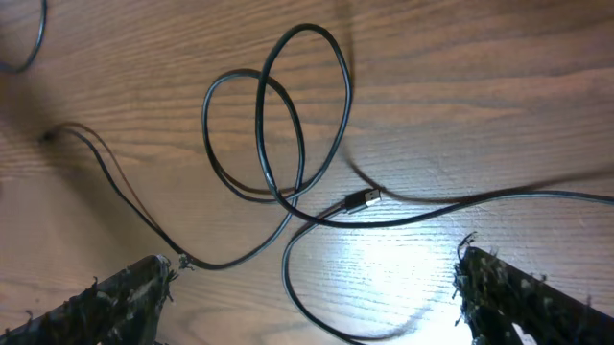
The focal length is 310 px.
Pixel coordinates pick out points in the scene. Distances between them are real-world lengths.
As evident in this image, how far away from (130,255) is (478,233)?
407mm

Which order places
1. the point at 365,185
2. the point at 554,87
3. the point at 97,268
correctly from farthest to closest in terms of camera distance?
1. the point at 97,268
2. the point at 365,185
3. the point at 554,87

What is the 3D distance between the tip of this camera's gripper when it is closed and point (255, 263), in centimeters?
24.7

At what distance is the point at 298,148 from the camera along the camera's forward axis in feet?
0.905

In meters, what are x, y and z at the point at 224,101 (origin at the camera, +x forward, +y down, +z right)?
(0.298, -0.067, -0.077)

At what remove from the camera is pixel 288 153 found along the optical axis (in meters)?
0.283

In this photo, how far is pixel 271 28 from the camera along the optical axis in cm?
26.3

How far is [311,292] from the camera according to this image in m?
0.308

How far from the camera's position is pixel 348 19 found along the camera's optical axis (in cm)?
23.7

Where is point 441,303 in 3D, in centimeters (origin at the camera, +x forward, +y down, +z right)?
(25.8, 11.1, 11.5)

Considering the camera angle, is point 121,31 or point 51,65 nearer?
point 121,31

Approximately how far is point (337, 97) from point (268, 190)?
11.1 centimetres

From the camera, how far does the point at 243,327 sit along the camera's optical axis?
0.357 meters

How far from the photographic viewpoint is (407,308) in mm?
271

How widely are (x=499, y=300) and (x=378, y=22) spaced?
0.208 metres

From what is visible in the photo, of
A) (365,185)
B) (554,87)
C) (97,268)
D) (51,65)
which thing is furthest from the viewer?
(97,268)

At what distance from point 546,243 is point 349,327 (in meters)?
0.181

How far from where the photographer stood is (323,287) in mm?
301

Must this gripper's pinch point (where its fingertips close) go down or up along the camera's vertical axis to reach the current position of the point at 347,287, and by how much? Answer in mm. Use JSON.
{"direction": "down", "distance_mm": 74}

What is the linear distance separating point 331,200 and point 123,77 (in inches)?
10.60

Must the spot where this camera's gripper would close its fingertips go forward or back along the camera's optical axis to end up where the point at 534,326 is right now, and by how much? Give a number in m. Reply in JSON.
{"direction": "back", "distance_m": 0.028}

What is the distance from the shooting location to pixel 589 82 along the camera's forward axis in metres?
0.190

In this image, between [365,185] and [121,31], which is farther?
[121,31]

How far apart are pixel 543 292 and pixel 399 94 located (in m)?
0.189

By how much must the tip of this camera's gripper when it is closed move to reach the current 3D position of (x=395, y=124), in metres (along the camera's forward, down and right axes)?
(0.146, -0.071, 0.071)

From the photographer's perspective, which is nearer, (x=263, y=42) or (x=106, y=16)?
(x=263, y=42)

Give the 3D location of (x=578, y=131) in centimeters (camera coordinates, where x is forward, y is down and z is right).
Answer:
(19.7, -2.5, 17.5)
